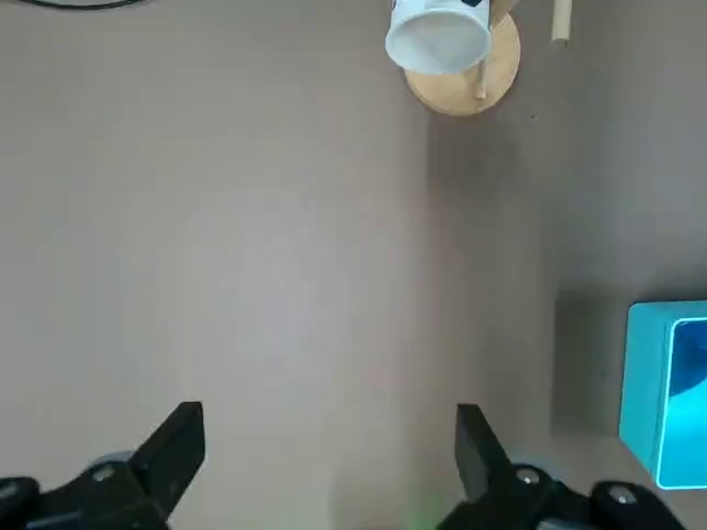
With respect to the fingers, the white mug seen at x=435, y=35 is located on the right.
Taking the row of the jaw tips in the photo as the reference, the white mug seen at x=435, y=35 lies above it.
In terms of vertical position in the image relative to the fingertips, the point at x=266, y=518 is further down.
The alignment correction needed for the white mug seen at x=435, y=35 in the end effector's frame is 7.3 cm to the right and 22.3 cm up.
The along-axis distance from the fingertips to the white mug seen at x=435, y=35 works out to 23.7 cm.
